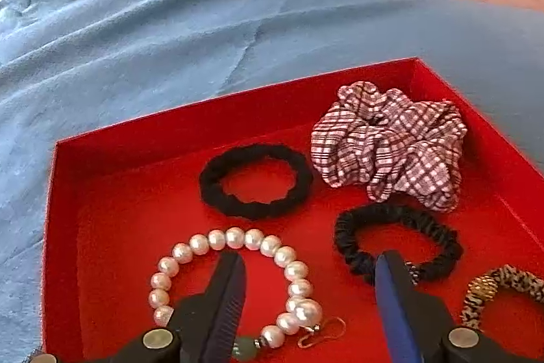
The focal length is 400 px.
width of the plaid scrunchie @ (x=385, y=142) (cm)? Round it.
8 centimetres
